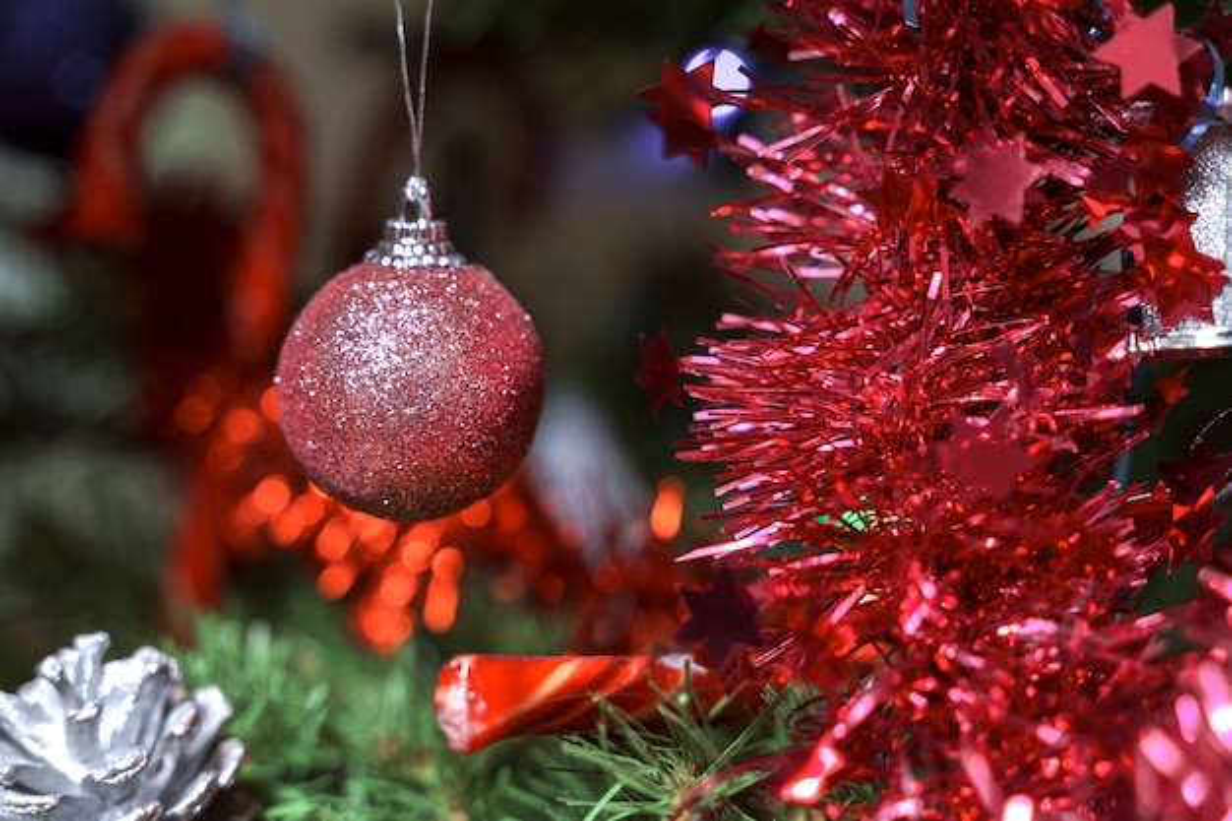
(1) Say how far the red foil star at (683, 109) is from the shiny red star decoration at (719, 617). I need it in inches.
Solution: 3.2 in.
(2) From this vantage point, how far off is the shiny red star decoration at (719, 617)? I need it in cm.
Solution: 26.9 cm.
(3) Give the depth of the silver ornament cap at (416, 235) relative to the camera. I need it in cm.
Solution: 31.0 cm.
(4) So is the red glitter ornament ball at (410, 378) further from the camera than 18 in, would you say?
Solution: No.
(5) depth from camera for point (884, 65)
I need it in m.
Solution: 0.297 m.
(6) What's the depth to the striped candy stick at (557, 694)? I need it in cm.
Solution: 29.8 cm.
